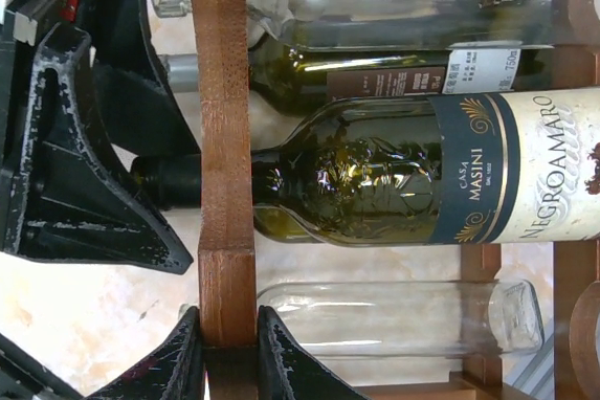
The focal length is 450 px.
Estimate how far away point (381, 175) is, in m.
0.195
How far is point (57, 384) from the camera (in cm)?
38.3
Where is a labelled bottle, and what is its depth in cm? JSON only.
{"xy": [540, 167], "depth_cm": 19.1}
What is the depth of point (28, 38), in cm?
14.7
